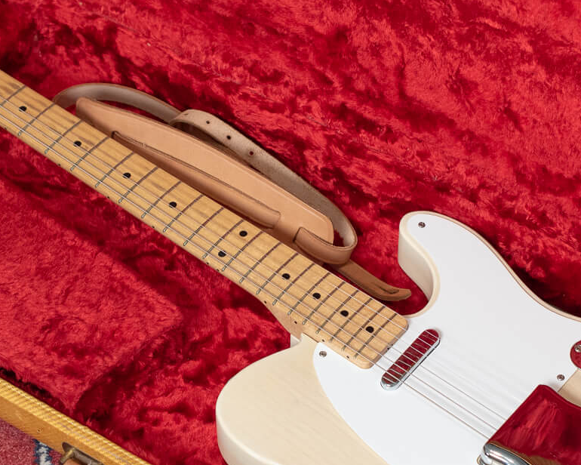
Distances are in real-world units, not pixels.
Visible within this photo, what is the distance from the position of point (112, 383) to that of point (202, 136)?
372mm

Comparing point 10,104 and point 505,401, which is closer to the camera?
point 505,401

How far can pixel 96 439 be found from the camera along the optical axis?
4.23ft

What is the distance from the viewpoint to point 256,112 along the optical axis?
151 centimetres

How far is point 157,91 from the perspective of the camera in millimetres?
1590

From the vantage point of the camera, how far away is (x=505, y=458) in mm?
1206

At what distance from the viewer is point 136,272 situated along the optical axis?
1457 millimetres

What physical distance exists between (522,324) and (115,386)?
0.51 m

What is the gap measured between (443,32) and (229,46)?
313 mm

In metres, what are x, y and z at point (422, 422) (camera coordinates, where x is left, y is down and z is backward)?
(-0.15, 0.22, -1.26)

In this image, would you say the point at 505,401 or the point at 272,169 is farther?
the point at 272,169

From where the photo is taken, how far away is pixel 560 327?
133 cm

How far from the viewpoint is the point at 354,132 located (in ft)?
4.76

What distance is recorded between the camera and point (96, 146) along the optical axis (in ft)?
4.84

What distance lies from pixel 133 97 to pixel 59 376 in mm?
435

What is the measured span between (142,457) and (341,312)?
0.97 feet

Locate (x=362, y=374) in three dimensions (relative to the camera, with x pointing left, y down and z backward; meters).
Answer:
(-0.09, 0.17, -1.30)

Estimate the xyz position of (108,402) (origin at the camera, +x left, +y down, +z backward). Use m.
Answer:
(0.23, 0.22, -1.39)

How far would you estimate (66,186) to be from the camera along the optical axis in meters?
1.59

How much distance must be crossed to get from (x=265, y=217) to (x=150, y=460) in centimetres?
36
